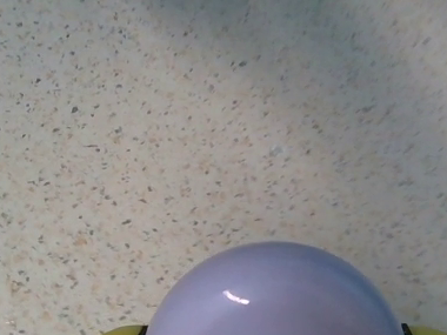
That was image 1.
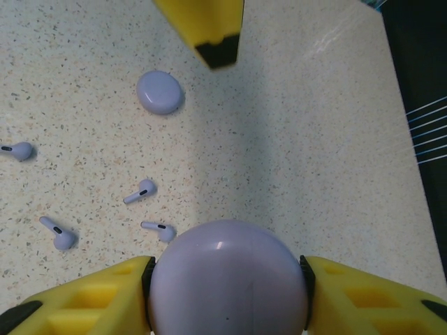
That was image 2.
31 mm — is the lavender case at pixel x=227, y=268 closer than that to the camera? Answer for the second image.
No
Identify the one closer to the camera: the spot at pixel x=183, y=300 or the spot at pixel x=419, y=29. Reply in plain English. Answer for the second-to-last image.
The spot at pixel x=183, y=300 is closer to the camera.
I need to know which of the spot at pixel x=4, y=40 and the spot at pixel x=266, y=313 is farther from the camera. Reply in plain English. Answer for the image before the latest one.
Farther: the spot at pixel x=4, y=40
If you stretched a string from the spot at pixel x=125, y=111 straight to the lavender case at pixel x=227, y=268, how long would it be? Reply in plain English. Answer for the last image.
~255 mm
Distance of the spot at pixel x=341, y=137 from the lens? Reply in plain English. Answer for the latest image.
Roughly 442 mm.
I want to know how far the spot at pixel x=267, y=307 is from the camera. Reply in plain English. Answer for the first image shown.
The depth is 72 mm.
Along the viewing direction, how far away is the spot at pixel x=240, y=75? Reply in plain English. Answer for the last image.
Looks like 379 mm.
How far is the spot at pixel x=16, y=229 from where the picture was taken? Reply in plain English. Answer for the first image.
237 mm or so.
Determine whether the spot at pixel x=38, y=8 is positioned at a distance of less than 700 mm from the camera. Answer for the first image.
Yes
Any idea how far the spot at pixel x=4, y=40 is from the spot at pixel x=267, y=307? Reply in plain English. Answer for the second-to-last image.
It's about 268 mm.
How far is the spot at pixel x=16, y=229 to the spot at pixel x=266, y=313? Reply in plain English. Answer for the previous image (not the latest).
Roughly 198 mm in a straight line.
